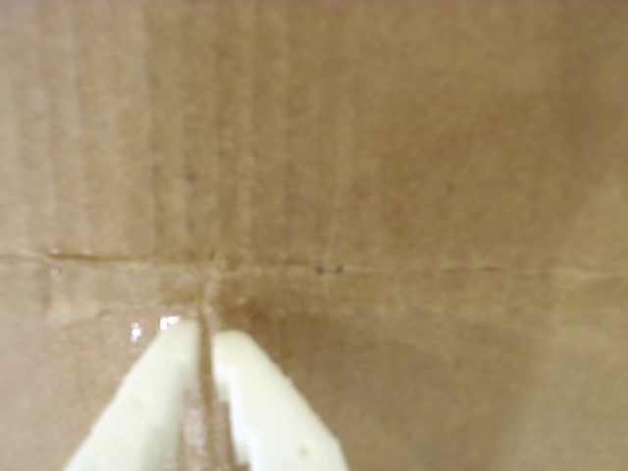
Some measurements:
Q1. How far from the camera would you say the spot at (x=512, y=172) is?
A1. 118mm.

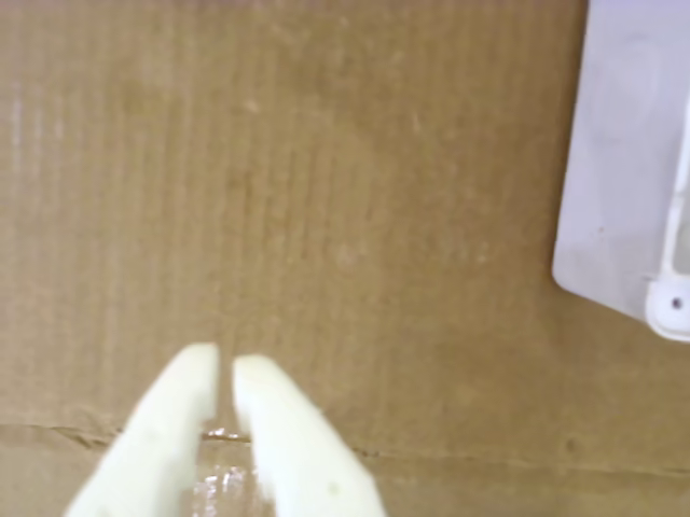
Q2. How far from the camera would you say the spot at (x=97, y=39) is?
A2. 199mm.

